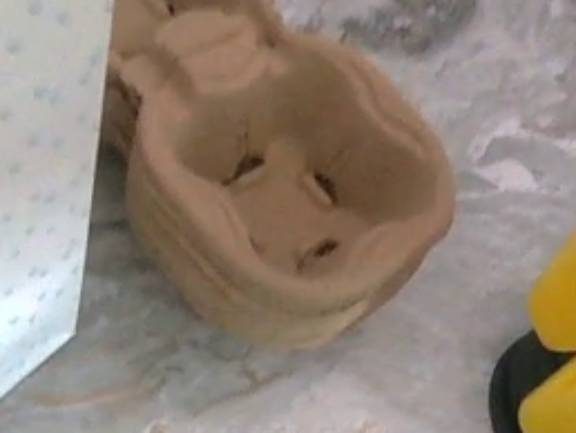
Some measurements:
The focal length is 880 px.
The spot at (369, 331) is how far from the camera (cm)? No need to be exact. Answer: 39 cm
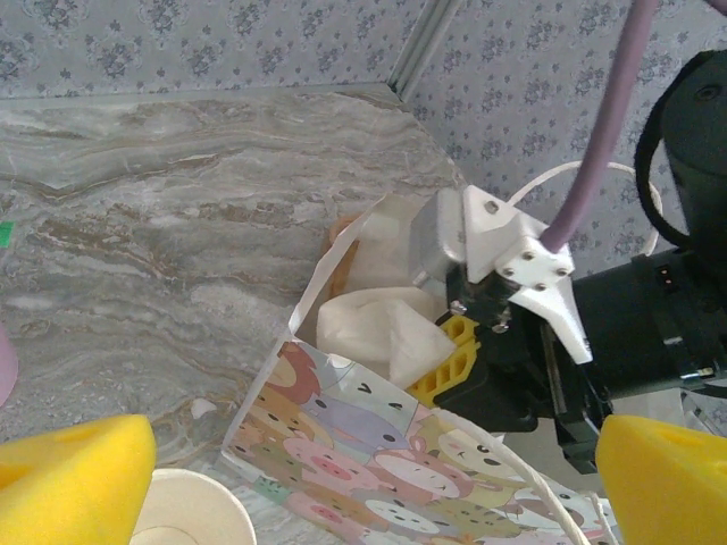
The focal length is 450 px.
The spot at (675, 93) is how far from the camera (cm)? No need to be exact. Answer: 13 cm
